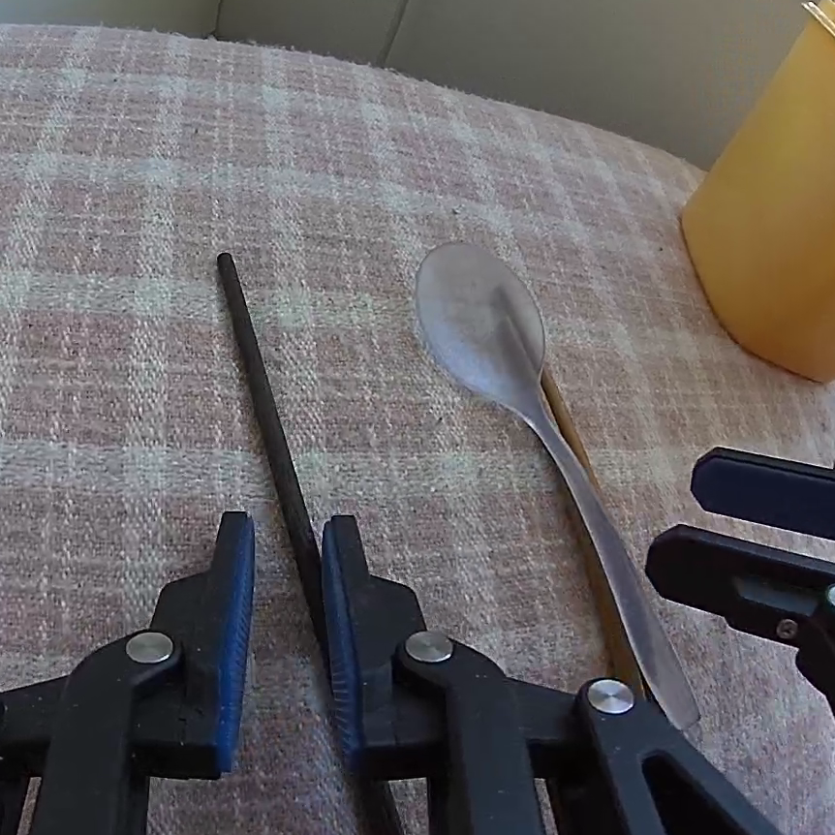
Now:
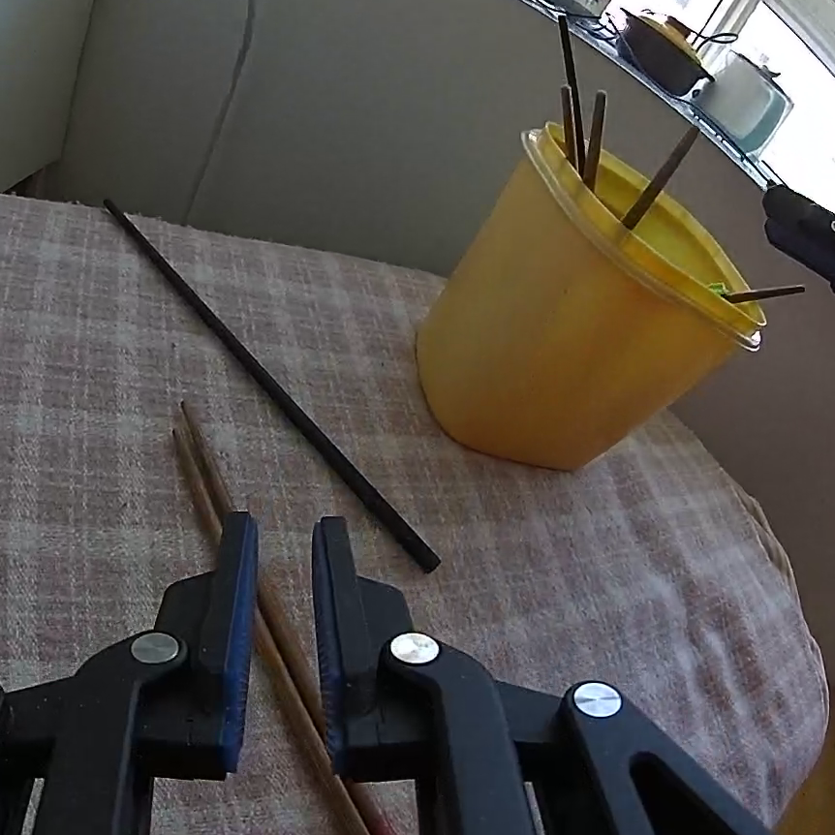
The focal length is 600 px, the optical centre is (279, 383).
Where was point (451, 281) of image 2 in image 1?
[722, 159]
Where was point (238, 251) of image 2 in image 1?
[490, 110]
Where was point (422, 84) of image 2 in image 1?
out of view
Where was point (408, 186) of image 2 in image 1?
[625, 58]
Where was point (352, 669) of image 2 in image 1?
on the gripper
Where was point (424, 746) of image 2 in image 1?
on the gripper
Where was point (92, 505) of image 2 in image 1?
[398, 421]
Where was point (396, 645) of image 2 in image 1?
on the gripper
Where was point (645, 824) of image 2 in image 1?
on the gripper
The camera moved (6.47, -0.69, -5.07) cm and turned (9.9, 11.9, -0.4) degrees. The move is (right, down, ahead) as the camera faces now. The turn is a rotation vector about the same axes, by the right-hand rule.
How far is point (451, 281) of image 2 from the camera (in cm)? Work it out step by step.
Match in image 1: (722, 159)
Lens distortion: too large to triangulate
Estimated depth ≈ 30.0 cm
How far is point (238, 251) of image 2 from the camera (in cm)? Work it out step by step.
Match in image 1: (490, 110)
Lens distortion: too large to triangulate
Estimated depth ≈ 32.0 cm
